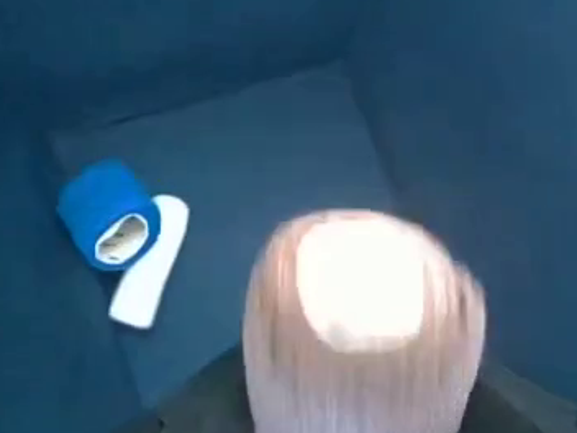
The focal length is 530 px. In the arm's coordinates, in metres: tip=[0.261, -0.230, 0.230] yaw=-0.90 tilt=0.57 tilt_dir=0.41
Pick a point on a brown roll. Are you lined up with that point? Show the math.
Brown roll: at (361, 300)
Going straight down, the gripper lands at: (346, 361)
Error right in the image ≈ -0.005 m (measured in the arm's xy plane; from this camera angle, the point appears right of the landing spot)
Error up in the image ≈ 0.008 m
Image right, in the arm's axes = (cos(yaw), sin(yaw)) = (cos(-0.90), sin(-0.90)) = (0.622, -0.783)
Image up, in the arm's axes = (-sin(yaw), cos(yaw)) = (0.783, 0.622)
Move = error right × image right + error up × image up = -0.005 × (0.622, -0.783) + 0.008 × (0.783, 0.622) = (0.003, 0.009) m
New position = tip + move = (0.261, -0.230) + (0.003, 0.009) = (0.264, -0.221) m
Distance to move = √(0.003² + 0.009²) = 0.009 m
Lined up (within 0.02 m)? 0.009 < 0.02, so yes
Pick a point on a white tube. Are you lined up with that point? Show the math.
White tube: at (148, 284)
Going straight down, the gripper lands at: (346, 361)
Error right in the image ≈ -0.061 m
Error up in the image ≈ 0.046 m
Image right, in the arm's axes = (cos(yaw), sin(yaw)) = (cos(-0.90), sin(-0.90)) = (0.622, -0.783)
Image up, in the arm's axes = (-sin(yaw), cos(yaw)) = (0.783, 0.622)
Move = error right × image right + error up × image up = -0.061 × (0.622, -0.783) + 0.046 × (0.783, 0.622) = (-0.002, 0.076) m
New position = tip + move = (0.261, -0.230) + (-0.002, 0.076) = (0.259, -0.154) m
Distance to move = √((-0.002)² + 0.076²) = 0.076 m
Lined up (within 0.02 m)? 0.076 ≥ 0.02, so no
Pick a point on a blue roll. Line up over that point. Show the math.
Blue roll: at (102, 218)
Going straight down, the gripper lands at: (346, 361)
Error right in the image ≈ -0.084 m
Error up in the image ≈ 0.076 m
Image right, in the arm's axes = (cos(yaw), sin(yaw)) = (cos(-0.90), sin(-0.90)) = (0.622, -0.783)
Image up, in the arm's axes = (-sin(yaw), cos(yaw)) = (0.783, 0.622)
Move = error right × image right + error up × image up = -0.084 × (0.622, -0.783) + 0.076 × (0.783, 0.622) = (0.007, 0.113) m
New position = tip + move = (0.261, -0.230) + (0.007, 0.113) = (0.268, -0.117) m
Distance to move = √(0.007² + 0.113²) = 0.113 m
Lined up before moving (within 0.02 m)? 0.113 ≥ 0.02, so no
